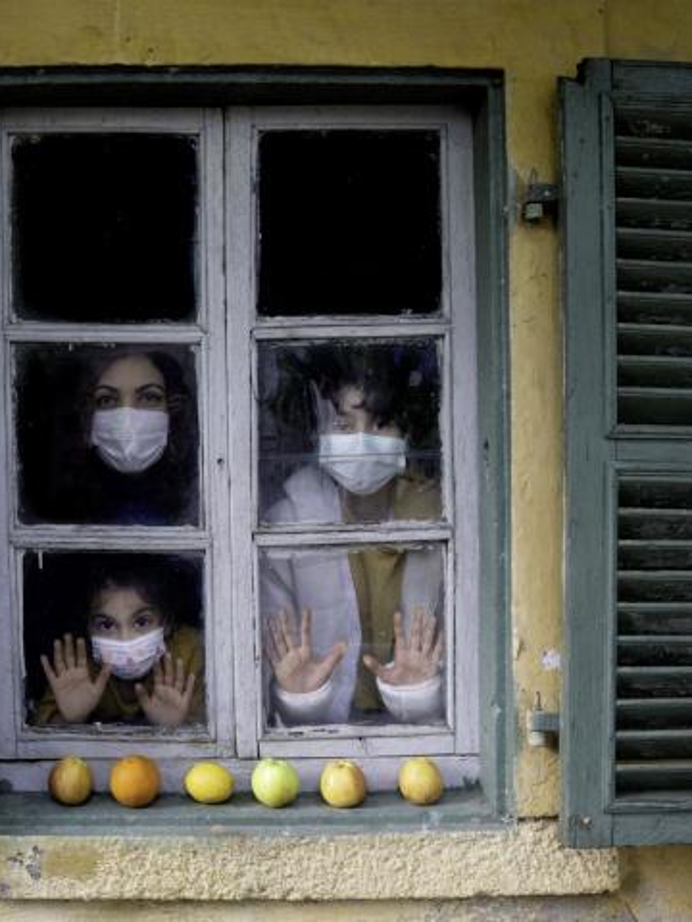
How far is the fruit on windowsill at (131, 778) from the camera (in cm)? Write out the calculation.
Opposite edges: (134, 755), (134, 808)
Real size ≈ 12.5 cm
Size in the image = 808 - 755 = 53 px
Focal length ≈ 1160 px
Distance = focal length × real size / size in the image = 1160 × 12.5 / 53 = 273.6 cm
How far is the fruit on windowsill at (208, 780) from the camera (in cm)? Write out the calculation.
Opposite edges: (183, 783), (234, 783)
Real size ≈ 12.2 cm
Size in the image = 234 - 183 = 51 px
Distance = focal length × real size / size in the image = 1160 × 12.2 / 51 = 277.5 cm
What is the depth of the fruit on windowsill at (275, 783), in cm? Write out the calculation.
Opposite edges: (274, 758), (274, 808)
Real size ≈ 11.7 cm
Size in the image = 808 - 758 = 50 px
Distance = focal length × real size / size in the image = 1160 × 11.7 / 50 = 271.4 cm
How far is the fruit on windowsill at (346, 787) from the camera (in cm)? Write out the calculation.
Opposite edges: (343, 760), (343, 808)
Real size ≈ 11.5 cm
Size in the image = 808 - 760 = 48 px
Distance = focal length × real size / size in the image = 1160 × 11.5 / 48 = 277.9 cm
